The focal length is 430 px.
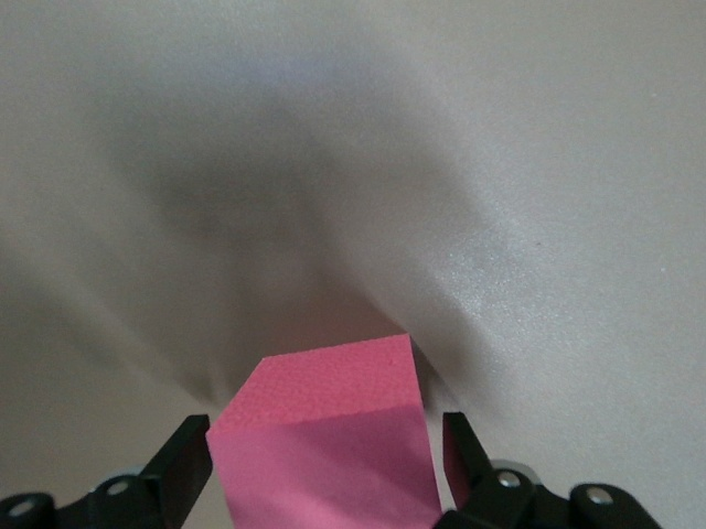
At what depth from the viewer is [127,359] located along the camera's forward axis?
174 millimetres

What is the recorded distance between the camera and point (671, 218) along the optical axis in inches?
5.91

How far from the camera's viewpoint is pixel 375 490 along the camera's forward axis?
111mm

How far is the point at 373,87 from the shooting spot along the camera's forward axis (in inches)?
5.94

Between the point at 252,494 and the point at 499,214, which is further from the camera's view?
the point at 499,214

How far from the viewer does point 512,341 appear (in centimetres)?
16.2

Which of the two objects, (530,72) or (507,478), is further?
(530,72)

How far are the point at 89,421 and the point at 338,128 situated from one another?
160 millimetres

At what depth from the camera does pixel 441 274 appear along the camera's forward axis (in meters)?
0.16

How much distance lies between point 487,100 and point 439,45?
2.5cm

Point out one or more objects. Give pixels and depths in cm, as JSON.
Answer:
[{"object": "red block", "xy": [325, 441], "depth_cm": 11.0}]

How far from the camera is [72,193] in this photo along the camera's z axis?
0.540ft

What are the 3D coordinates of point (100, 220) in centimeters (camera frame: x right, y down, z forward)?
(-10.0, -1.8, 16.6)

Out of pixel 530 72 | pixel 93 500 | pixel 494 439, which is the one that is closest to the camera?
pixel 93 500

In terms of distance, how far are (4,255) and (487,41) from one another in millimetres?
202

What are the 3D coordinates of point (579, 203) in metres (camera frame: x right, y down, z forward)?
(0.080, -0.023, 0.152)

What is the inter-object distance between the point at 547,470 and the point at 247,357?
128 mm

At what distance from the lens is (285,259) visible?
0.16m
